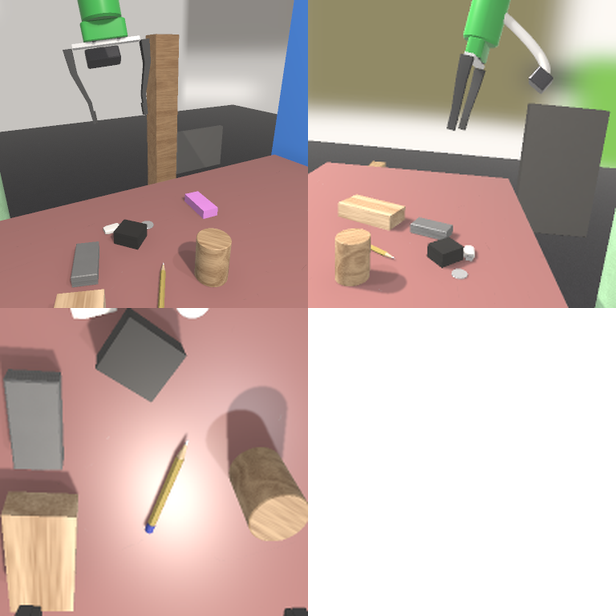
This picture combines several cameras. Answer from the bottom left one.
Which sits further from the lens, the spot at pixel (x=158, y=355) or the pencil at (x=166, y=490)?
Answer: the pencil at (x=166, y=490)
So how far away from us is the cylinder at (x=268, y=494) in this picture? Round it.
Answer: 31 centimeters
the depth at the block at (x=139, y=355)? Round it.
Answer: 28 centimeters
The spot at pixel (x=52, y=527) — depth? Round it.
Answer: 35 centimeters
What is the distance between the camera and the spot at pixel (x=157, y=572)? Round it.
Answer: 44 centimeters
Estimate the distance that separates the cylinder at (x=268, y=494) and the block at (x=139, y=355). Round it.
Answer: 14 centimeters
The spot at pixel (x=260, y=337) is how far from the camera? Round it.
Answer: 30 centimeters
